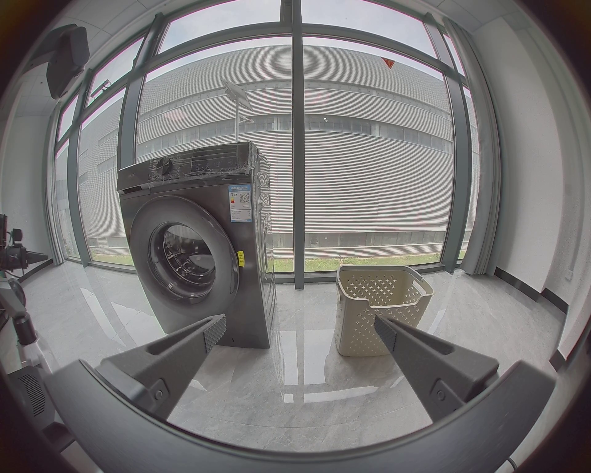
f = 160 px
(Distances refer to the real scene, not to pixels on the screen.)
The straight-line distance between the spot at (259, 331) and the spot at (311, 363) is 266 millimeters.
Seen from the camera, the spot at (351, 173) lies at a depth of 1010 millimeters.
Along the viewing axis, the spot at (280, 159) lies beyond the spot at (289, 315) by 138 millimeters.
